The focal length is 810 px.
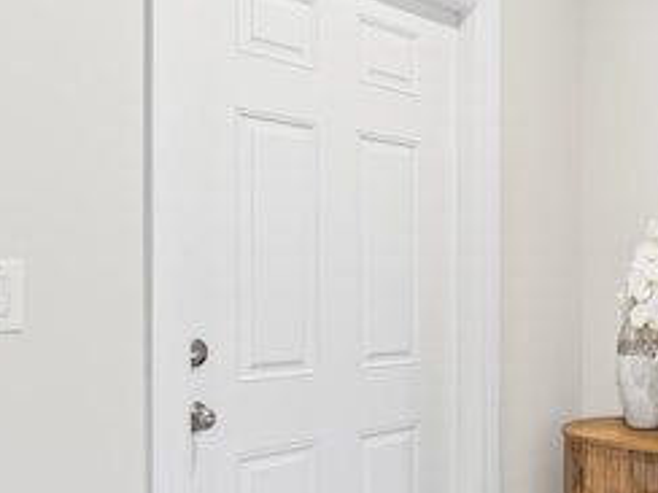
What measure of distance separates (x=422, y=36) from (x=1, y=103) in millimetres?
1162

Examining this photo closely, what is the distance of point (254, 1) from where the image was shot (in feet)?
6.42

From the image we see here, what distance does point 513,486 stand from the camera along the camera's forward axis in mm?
2370

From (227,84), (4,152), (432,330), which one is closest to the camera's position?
(4,152)

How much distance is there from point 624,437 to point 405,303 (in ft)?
2.31

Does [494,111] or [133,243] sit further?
[494,111]

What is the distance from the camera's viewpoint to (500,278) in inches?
92.0

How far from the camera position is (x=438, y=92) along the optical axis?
232 cm

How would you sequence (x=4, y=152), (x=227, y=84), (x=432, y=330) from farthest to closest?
(x=432, y=330)
(x=227, y=84)
(x=4, y=152)

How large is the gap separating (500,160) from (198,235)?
38.0 inches

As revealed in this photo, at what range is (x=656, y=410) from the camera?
2.13m

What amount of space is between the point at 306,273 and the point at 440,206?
50cm

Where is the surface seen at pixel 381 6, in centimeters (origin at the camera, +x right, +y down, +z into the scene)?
(15, -64, 221)

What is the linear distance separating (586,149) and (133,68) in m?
1.54

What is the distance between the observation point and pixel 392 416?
218cm

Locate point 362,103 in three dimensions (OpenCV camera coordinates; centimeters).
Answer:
(10, -37, 215)

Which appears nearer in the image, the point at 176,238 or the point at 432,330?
the point at 176,238

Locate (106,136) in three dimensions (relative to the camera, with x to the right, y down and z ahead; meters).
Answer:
(-0.40, -0.20, 1.64)

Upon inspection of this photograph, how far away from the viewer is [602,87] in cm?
258

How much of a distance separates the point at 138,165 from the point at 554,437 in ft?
5.11

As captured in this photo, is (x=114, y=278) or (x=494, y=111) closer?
(x=114, y=278)

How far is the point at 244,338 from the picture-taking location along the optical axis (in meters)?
1.91

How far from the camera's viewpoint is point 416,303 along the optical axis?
88.3 inches
